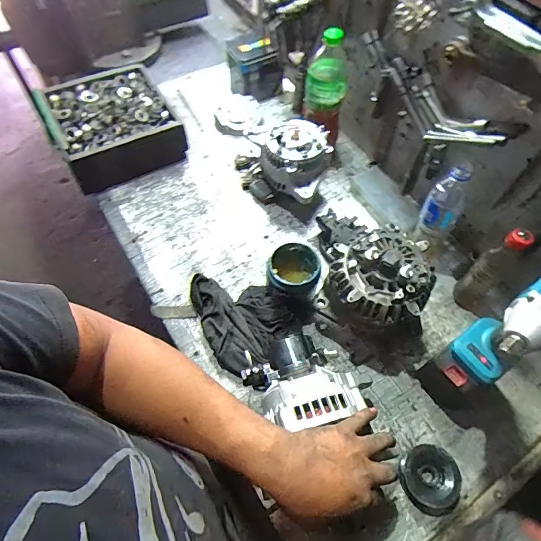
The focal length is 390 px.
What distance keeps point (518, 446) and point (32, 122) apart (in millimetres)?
2226

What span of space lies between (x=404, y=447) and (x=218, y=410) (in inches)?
13.46

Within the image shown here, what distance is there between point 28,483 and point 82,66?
1.13 m

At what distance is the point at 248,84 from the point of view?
956 mm

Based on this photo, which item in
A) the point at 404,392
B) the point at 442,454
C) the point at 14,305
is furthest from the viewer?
the point at 404,392

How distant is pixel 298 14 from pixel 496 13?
39.2cm

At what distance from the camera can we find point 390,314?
55.9 cm

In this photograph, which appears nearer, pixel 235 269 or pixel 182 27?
pixel 235 269

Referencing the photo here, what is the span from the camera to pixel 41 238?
1808 mm

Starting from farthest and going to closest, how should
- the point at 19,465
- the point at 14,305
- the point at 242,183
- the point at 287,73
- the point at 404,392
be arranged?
the point at 287,73, the point at 242,183, the point at 404,392, the point at 14,305, the point at 19,465

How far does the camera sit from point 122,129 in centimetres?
80.3

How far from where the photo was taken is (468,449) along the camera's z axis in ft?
1.97

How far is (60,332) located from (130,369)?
8.4cm

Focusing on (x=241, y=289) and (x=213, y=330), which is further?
(x=241, y=289)

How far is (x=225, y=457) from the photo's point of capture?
0.40 metres

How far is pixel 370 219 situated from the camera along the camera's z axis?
0.85 meters

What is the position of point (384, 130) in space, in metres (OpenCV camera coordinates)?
(0.244, -0.299, 0.831)

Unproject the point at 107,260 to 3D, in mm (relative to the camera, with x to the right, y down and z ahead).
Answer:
(-709, -44, 1687)

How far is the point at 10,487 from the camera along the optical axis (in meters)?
0.22

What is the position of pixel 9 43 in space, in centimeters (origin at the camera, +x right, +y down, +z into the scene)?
(-60.3, -52.5, 89.8)

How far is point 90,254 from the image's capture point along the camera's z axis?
5.644 feet

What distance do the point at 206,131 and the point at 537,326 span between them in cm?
79.0
